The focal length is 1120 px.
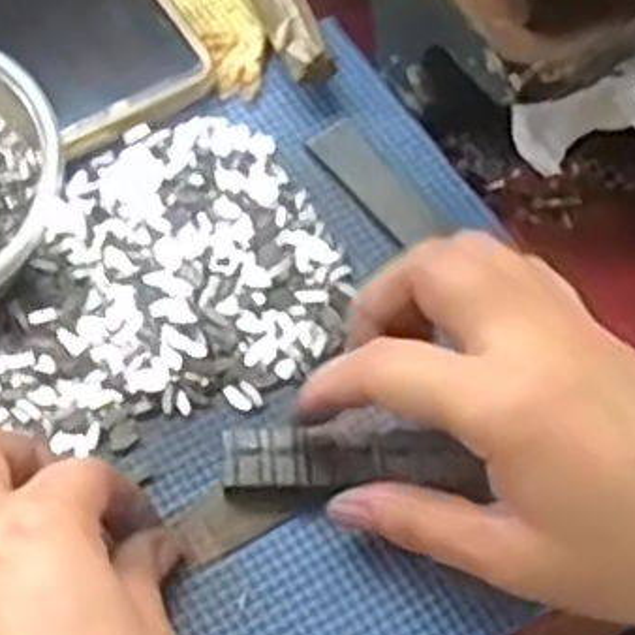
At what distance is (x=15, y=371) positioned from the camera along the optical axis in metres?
0.360

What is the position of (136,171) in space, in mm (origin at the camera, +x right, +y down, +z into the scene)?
(-66, -52, 403)

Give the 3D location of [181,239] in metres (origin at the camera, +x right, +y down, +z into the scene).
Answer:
(-0.048, -0.027, 0.387)

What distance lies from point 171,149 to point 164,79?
3.0 cm

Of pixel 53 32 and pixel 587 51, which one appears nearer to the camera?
pixel 587 51

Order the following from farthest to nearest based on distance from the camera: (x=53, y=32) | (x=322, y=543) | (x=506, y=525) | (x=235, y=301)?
(x=53, y=32) > (x=235, y=301) > (x=322, y=543) > (x=506, y=525)

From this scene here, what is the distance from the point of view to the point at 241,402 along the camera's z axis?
36.7 cm

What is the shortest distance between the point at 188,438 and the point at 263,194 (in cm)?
9.5

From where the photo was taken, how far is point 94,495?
0.970 feet

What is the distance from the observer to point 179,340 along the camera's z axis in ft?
1.217

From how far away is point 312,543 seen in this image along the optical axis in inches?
13.56

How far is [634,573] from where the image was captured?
0.295 m

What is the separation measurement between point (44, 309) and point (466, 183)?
6.31 inches

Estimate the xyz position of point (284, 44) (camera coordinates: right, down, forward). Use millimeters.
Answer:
(-13, -100, 417)

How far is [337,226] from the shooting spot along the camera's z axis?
40.6 cm

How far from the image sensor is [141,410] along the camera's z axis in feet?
1.188

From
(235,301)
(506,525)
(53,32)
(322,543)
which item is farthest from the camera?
(53,32)

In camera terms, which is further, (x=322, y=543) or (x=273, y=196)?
(x=273, y=196)

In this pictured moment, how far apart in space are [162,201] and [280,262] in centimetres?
4.8

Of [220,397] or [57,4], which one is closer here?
[220,397]

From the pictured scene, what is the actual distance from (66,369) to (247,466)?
69mm

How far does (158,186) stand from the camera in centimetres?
40.0

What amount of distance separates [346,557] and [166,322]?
0.097 m
